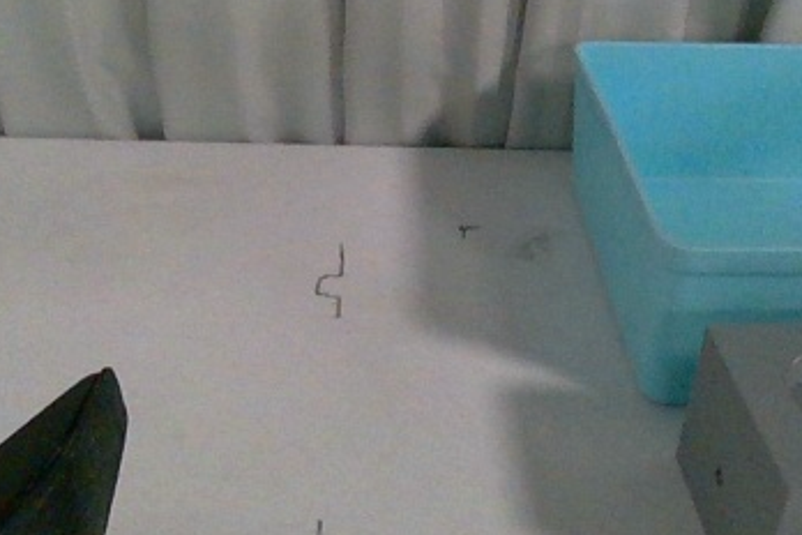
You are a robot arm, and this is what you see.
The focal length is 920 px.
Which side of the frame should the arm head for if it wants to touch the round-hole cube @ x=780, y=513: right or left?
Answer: Right.
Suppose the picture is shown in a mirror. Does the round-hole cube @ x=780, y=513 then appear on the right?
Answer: No.
